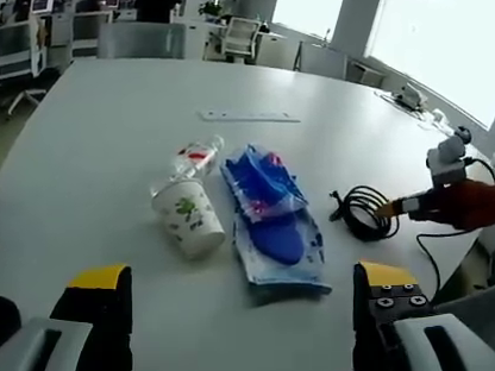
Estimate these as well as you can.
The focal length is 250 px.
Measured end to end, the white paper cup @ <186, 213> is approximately 0.090 m.
